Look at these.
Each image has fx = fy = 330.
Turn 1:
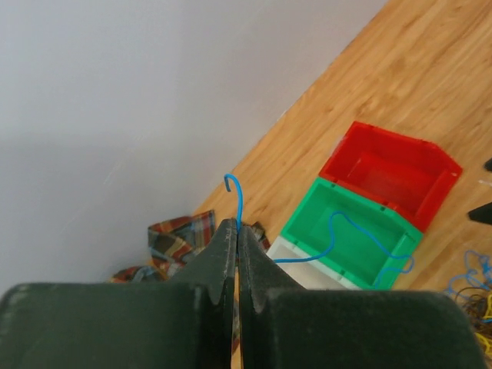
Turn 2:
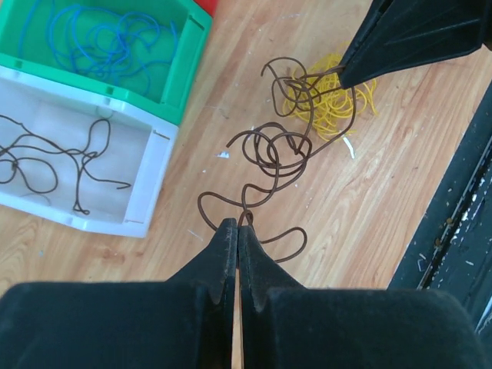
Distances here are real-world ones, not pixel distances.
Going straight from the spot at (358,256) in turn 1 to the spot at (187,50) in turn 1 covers 17.8 inches.
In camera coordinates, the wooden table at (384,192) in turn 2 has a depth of 14.5 inches.
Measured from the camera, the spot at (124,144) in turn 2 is 14.5 inches away.
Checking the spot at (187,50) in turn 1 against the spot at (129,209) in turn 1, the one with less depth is the spot at (187,50) in turn 1.
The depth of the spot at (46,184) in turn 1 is 21.4 inches.
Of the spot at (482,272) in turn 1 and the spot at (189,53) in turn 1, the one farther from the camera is the spot at (189,53) in turn 1.
